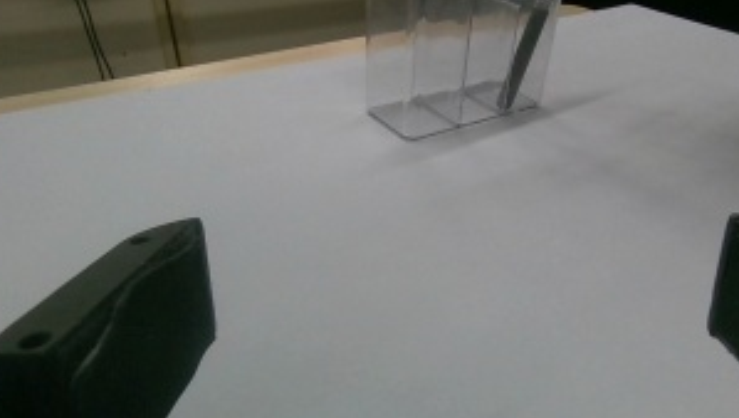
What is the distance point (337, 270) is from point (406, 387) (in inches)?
2.77

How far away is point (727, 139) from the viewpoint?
362mm

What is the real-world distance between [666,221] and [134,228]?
0.915 ft

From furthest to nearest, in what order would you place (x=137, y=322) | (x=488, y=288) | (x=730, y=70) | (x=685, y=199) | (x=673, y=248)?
1. (x=730, y=70)
2. (x=685, y=199)
3. (x=673, y=248)
4. (x=488, y=288)
5. (x=137, y=322)

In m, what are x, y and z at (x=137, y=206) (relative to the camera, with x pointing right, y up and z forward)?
(-0.122, 0.001, 0.292)

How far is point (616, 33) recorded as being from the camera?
22.01 inches

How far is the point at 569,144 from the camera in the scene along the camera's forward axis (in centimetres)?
35.4

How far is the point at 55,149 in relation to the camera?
34.1 cm

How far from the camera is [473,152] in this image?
34.4 cm

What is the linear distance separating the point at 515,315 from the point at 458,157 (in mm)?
137

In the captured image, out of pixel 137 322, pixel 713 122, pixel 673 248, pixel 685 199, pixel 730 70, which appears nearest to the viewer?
pixel 137 322

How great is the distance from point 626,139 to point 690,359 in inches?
7.74

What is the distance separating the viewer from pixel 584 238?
0.884 ft

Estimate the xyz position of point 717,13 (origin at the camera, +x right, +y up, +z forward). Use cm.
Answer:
(62.7, 35.2, 91.2)

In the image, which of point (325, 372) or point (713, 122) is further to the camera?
point (713, 122)

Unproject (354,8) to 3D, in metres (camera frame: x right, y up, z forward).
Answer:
(-0.044, 0.629, 1.684)

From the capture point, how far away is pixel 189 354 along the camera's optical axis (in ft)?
0.28

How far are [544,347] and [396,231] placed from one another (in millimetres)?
96

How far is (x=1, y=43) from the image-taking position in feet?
4.11

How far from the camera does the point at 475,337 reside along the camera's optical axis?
0.22 metres

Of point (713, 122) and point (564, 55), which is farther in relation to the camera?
point (564, 55)

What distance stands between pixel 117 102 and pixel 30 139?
0.216 ft

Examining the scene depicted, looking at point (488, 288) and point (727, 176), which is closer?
point (488, 288)
